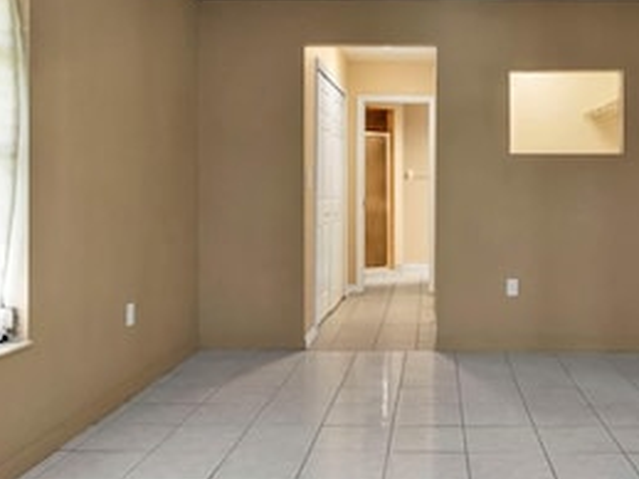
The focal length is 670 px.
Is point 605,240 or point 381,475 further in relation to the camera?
point 605,240

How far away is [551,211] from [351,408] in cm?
199

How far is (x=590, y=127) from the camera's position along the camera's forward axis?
212 inches

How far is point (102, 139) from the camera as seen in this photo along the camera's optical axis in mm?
3431

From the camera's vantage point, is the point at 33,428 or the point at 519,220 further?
the point at 519,220

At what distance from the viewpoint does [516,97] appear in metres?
5.40

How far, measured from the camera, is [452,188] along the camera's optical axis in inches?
178

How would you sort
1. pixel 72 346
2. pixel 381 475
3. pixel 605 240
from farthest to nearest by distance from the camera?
pixel 605 240 > pixel 72 346 > pixel 381 475

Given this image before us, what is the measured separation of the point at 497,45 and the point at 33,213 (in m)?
3.03

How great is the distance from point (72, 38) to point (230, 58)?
5.43 feet

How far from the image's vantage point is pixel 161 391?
399 centimetres

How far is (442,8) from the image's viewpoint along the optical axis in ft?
14.4

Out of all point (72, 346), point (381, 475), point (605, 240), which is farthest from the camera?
point (605, 240)

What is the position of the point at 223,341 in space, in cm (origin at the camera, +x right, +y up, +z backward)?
(-62, -68, -486)

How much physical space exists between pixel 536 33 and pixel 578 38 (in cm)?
29

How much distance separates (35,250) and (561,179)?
3.20 meters

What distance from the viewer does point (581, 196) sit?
4.38m

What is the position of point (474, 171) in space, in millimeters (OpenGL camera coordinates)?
(1100, 480, -4483)

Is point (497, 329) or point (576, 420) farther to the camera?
point (497, 329)

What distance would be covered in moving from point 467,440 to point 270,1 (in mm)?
3180

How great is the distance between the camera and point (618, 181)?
432 cm

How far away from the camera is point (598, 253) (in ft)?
14.4

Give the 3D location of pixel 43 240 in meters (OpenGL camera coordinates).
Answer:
(-1.12, 0.01, -3.00)
